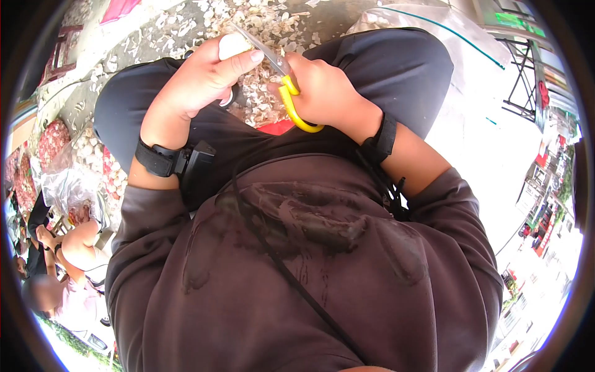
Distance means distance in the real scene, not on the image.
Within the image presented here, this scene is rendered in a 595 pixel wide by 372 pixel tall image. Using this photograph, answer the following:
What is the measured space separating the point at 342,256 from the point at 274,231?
0.073m

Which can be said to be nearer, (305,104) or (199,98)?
(199,98)

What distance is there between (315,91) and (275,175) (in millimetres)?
116

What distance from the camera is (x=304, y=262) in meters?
0.158

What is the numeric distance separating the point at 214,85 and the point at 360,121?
173 mm

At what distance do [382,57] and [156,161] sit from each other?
334 millimetres

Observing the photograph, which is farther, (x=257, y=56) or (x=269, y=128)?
(x=269, y=128)

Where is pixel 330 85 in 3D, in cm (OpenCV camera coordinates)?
(4.0, -12.1, 20.6)

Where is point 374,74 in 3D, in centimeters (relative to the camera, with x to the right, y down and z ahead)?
(11.6, -16.4, 23.3)

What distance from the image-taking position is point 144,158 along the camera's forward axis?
0.162 m

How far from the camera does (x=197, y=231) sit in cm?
17.8

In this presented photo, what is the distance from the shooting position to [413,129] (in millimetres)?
249

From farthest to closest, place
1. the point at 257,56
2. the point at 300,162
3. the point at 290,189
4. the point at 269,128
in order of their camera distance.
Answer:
the point at 269,128 → the point at 300,162 → the point at 290,189 → the point at 257,56

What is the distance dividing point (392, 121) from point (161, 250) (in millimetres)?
336

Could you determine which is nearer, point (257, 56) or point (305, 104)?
point (257, 56)

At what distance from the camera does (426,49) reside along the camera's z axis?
17.9 centimetres

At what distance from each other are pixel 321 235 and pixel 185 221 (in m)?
0.195

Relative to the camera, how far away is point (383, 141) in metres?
0.215

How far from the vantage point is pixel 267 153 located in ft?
0.998

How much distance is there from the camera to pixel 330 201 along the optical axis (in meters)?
0.211

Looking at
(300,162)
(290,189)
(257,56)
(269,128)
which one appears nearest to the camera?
(257,56)

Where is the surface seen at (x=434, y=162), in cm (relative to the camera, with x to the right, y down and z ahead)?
(19.4, -3.2, 21.7)

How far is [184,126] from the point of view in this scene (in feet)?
0.628
